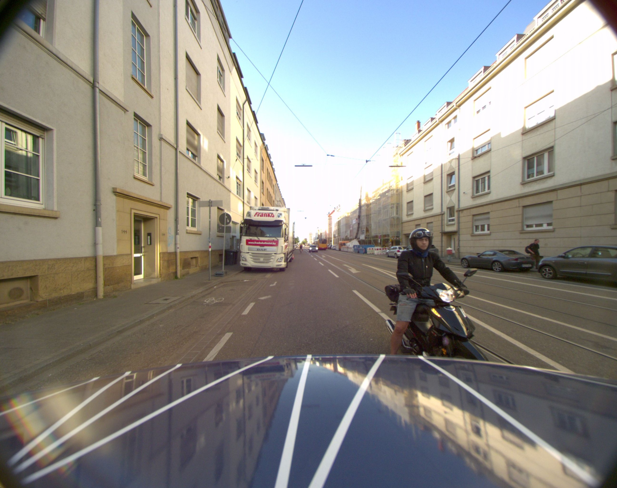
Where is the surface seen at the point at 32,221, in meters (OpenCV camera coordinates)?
(-5.39, -0.49, 4.21)

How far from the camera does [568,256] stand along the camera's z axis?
895cm

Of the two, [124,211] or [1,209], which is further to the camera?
[124,211]

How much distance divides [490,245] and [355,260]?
10.7 meters

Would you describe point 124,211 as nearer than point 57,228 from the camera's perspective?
No

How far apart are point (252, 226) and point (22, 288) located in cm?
799

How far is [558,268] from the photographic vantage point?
365 inches

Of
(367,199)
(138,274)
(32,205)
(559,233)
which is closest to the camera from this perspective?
(32,205)

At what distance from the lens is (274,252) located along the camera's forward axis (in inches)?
452

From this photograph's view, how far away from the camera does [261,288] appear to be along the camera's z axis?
8431mm

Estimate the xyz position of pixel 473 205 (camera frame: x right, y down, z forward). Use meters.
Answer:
(13.88, -3.43, 18.39)

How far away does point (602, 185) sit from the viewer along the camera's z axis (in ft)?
34.6

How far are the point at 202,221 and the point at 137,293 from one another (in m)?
5.66

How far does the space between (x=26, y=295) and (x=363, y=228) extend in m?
42.9

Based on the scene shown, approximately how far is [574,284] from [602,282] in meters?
1.18

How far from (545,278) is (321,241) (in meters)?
49.2

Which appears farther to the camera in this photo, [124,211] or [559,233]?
[559,233]

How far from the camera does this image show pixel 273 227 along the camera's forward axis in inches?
458

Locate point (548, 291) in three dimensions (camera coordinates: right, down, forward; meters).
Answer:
(8.24, 1.57, 7.48)

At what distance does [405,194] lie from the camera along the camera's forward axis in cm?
3045

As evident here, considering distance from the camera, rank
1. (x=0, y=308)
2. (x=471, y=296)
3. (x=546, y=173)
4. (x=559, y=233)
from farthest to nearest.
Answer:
(x=546, y=173) → (x=559, y=233) → (x=0, y=308) → (x=471, y=296)

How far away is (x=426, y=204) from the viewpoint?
2559 centimetres

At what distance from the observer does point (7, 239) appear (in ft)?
12.8
